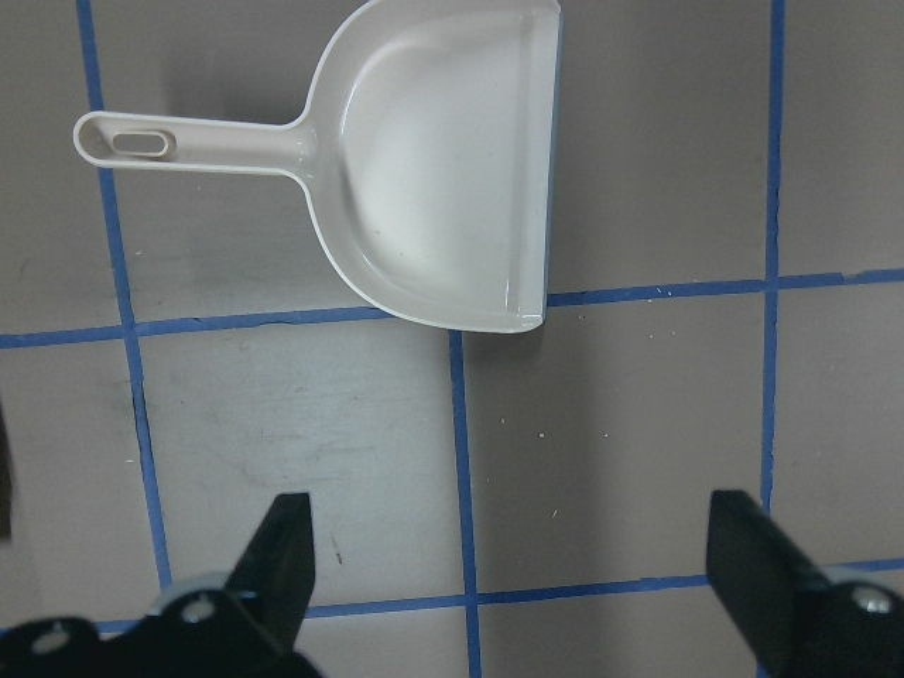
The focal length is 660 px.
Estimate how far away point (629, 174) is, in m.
0.480
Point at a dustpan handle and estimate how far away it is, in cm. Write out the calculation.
Location: (110, 140)
Endpoints: (191, 170), (194, 119)
Size in the image = sqrt((194 - 191)**2 + (170 - 119)**2) = 51 px
True size ~ 3.0 cm
Distance = focal length * true size / size in the image = 660 * 3.0 / 51 = 38.8 cm
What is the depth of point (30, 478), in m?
0.504
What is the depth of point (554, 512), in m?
0.524
